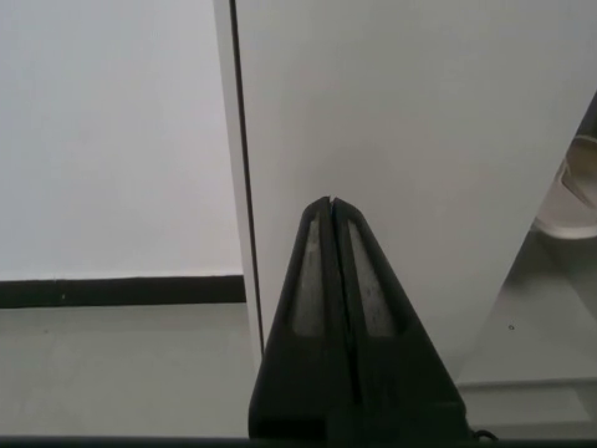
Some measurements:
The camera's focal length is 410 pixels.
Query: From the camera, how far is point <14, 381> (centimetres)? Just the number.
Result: 63.7
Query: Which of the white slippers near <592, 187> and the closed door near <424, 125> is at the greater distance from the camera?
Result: white slippers
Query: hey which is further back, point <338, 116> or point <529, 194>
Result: point <529, 194>
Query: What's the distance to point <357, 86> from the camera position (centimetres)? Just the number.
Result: 24.6
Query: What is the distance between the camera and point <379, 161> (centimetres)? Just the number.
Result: 28.1
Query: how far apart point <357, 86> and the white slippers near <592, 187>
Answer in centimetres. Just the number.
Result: 35.5
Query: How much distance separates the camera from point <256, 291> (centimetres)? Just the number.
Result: 35.0
